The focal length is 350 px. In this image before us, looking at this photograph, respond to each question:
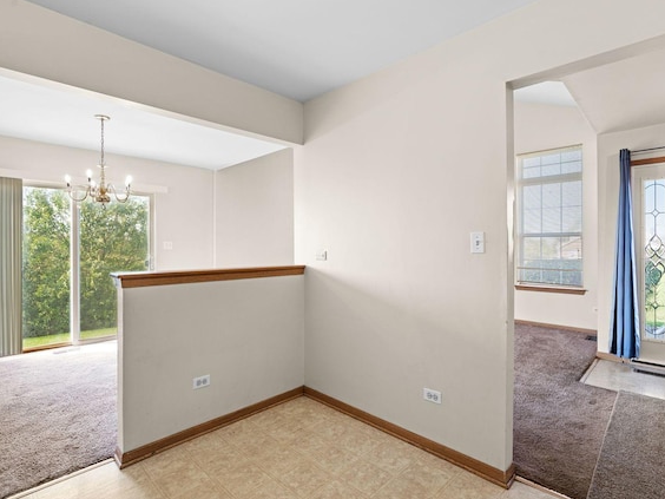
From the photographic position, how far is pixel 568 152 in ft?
17.0

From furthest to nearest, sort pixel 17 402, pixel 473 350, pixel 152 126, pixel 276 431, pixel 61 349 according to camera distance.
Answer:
pixel 61 349 > pixel 152 126 > pixel 17 402 > pixel 276 431 > pixel 473 350

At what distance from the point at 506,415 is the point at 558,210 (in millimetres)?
4408

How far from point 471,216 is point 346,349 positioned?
4.74 ft

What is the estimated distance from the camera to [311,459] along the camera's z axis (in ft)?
7.14

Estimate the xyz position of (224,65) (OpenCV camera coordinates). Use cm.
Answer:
(-78, -133, 253)

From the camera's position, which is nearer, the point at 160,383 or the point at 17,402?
the point at 160,383

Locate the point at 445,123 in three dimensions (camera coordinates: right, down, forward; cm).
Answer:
(72, -80, 222)

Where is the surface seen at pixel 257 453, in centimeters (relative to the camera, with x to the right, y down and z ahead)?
(-48, 131, 224)

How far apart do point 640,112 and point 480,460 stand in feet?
11.6

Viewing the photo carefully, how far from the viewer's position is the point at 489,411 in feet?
6.62

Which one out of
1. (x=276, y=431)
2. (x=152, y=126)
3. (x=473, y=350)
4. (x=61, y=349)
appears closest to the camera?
(x=473, y=350)

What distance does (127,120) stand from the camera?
11.7ft

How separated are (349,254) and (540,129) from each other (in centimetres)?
440

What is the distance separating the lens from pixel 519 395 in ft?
9.93

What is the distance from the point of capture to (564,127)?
5.14 metres

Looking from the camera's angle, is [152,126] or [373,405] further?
[152,126]

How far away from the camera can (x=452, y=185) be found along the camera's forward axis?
2.19 m

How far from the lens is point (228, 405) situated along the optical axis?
2643 millimetres

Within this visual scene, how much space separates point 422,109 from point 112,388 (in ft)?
11.9

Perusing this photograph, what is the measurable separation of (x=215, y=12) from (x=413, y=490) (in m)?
2.86

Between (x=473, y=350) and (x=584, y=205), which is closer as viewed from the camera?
(x=473, y=350)

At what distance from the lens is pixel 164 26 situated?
2071mm
